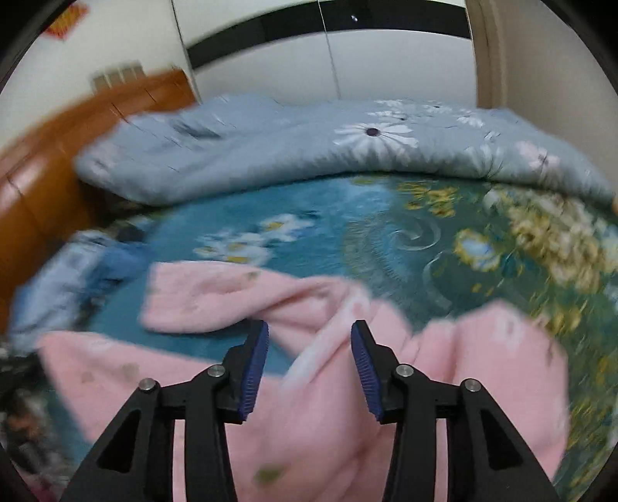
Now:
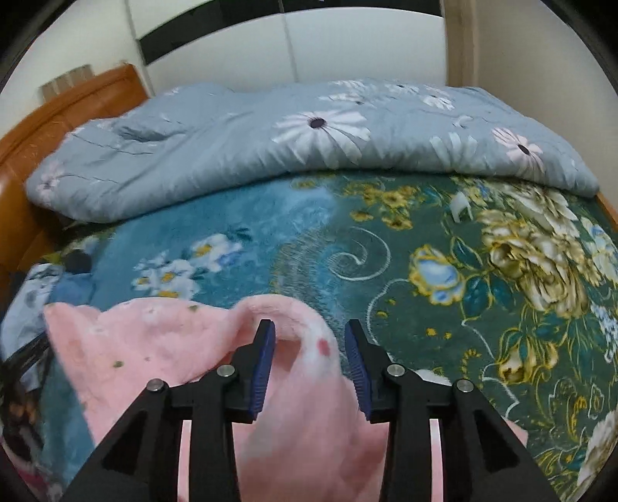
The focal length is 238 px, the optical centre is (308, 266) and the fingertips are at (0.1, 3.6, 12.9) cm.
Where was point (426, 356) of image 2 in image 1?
[473, 305]
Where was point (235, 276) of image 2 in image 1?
[308, 244]
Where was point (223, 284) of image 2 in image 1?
[297, 250]
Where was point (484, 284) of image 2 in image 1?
[514, 259]
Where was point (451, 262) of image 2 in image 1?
[486, 241]
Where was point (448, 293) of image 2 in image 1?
[486, 263]
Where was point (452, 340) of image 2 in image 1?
[492, 296]
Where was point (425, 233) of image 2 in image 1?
[464, 220]
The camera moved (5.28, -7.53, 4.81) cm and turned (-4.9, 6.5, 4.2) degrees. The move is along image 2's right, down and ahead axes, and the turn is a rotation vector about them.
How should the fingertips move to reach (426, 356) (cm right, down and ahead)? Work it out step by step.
In image 1: (473, 305)
Lens distortion: too large to triangulate
Depth by eye ≈ 19.8 cm
Right of the camera ≈ 11.5 cm
Down from the camera ≈ 8.8 cm
From the fingertips = (right, down, depth) - fingertips = (11.5, 8.8, 19.8) - (0.1, 3.6, 12.9) = (11.4, 5.2, 6.9) cm
Between the fingers? no
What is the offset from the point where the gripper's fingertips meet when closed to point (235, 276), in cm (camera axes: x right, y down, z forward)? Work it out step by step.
In image 1: (308, 244)
Lens distortion: small
With the camera's turn undone = (308, 244) rotated by (4.9, -6.5, -4.2) degrees = (278, 224)
Shift in y = 224 - 276 = -52 px
Pixels from centre = 224 - 266 = -42 px
Depth = (focal length · move down - pixels from centre · move ahead) / shift = (238 · (-7.53) - (-42) · 4.81) / (-52) = (-1792.14 - (-202.02)) / (-52) = -1590.12 / (-52) = 30.6 cm
Right of the camera ≈ -9.7 cm
Down from the camera ≈ 1.3 cm
From the fingertips = (right, down, depth) - fingertips = (-9.7, 1.3, 30.6) - (0.1, 3.6, 12.9) = (-9.8, -2.3, 17.7) cm
Between the fingers? no
